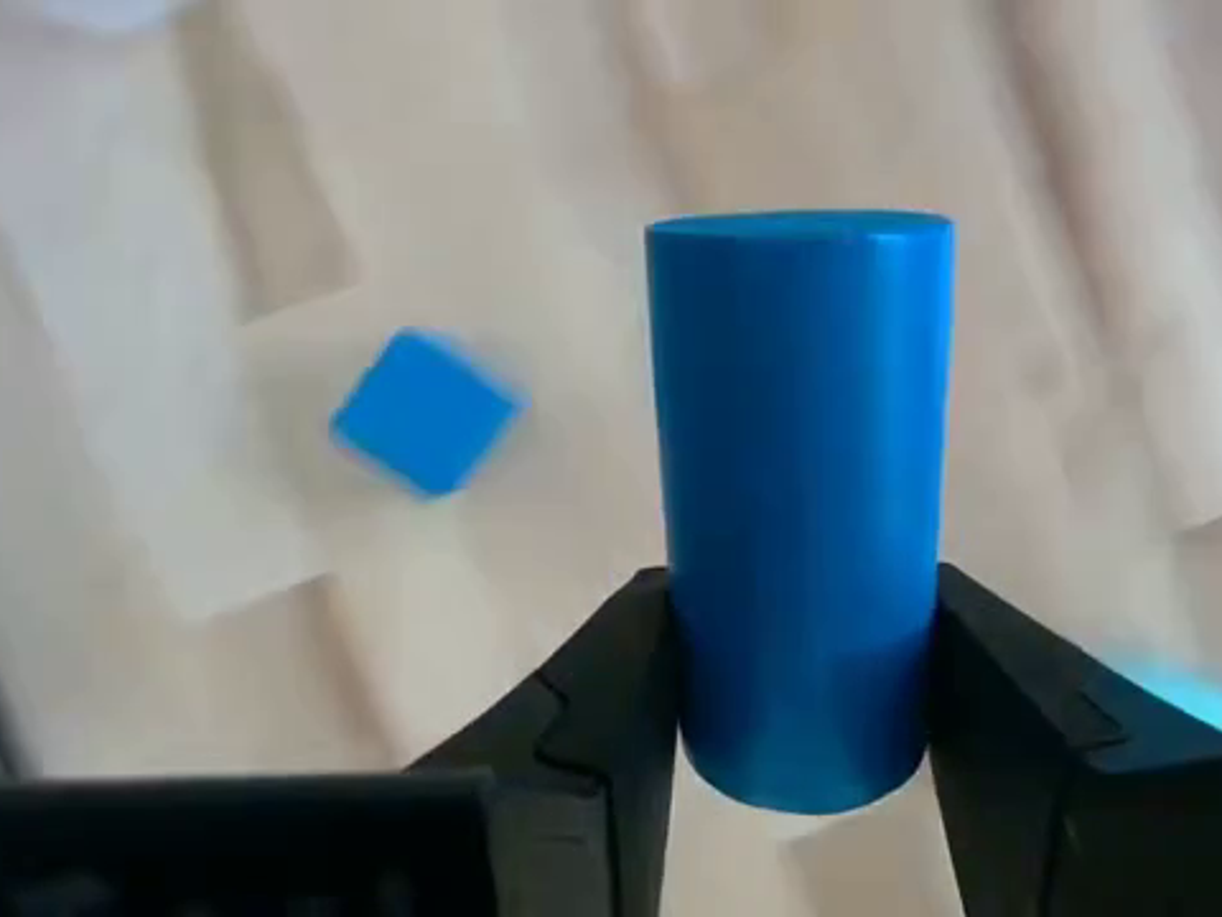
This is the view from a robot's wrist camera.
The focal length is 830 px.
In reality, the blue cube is 0.04 meters wide.
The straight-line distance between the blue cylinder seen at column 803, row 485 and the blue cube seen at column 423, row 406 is 0.15 meters.
